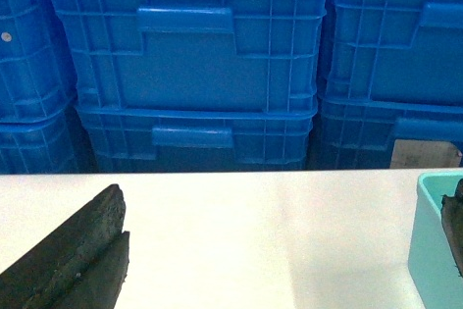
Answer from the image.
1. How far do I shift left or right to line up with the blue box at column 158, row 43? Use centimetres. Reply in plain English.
To be in line with the blue box at column 158, row 43, the fingertips should slide 11.7 cm left.
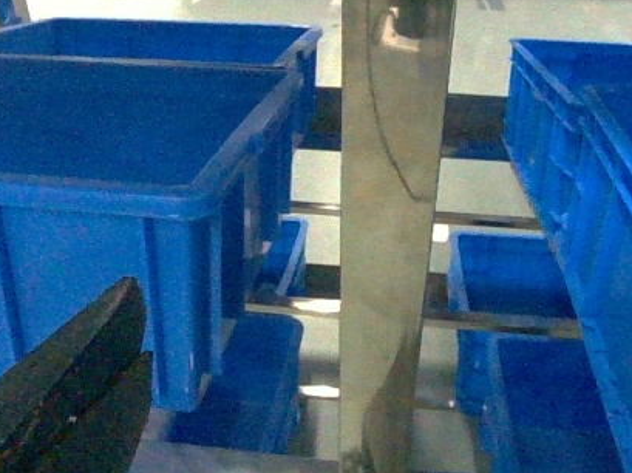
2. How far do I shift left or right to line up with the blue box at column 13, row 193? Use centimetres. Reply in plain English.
To be in line with the blue box at column 13, row 193, the fingertips should slide 20.5 cm left.
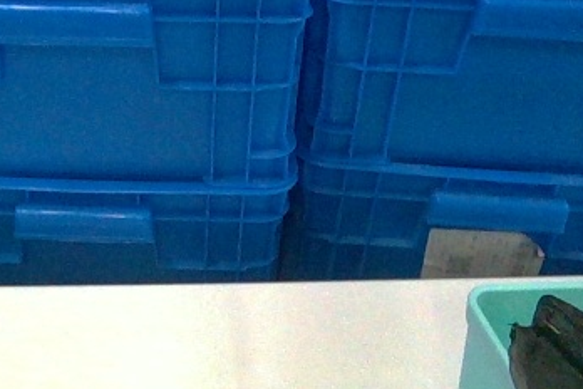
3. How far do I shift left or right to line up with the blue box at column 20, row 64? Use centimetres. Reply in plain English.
To be in line with the blue box at column 20, row 64, the fingertips should slide 12.1 cm left.
